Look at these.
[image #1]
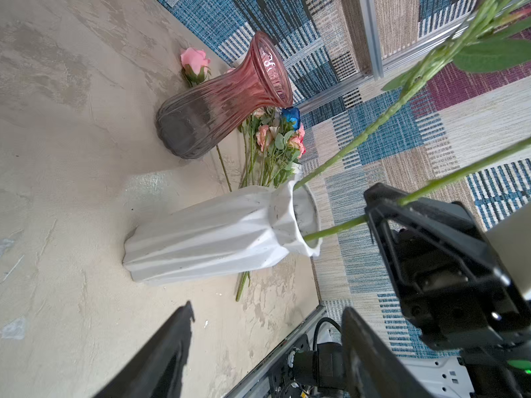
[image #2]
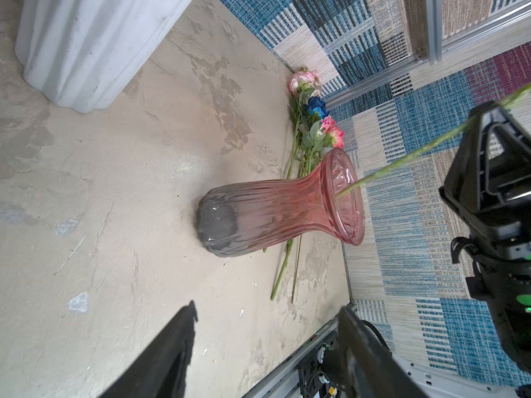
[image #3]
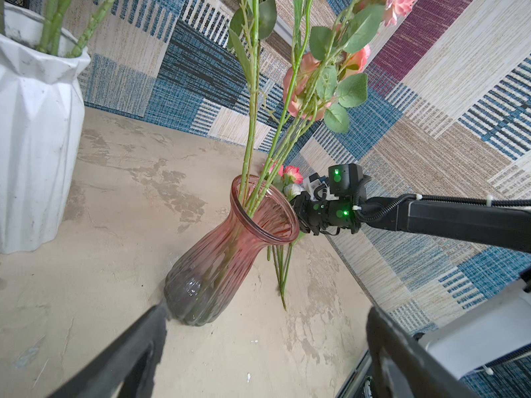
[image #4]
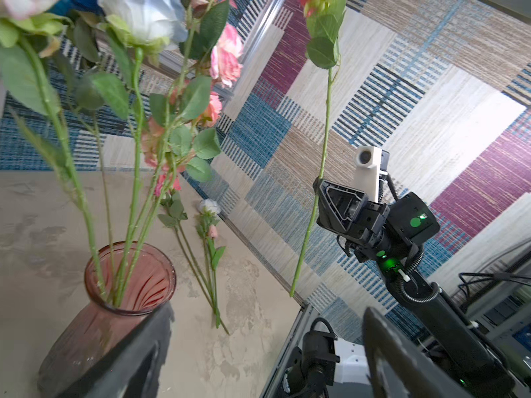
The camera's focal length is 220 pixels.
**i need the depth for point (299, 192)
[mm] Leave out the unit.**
806

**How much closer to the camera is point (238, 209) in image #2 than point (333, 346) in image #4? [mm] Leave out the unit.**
192

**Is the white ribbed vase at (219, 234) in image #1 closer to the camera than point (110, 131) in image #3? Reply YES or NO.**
YES

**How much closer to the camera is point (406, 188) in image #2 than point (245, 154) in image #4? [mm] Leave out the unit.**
165

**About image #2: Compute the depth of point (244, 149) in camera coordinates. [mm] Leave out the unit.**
454

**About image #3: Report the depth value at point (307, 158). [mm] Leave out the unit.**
943

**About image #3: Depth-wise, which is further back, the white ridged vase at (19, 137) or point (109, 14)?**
point (109, 14)

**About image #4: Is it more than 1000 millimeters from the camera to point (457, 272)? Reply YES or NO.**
NO

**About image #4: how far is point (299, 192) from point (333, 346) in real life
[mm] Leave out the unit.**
456

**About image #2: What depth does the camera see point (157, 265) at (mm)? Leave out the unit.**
281

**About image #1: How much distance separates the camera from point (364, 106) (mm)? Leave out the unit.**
816

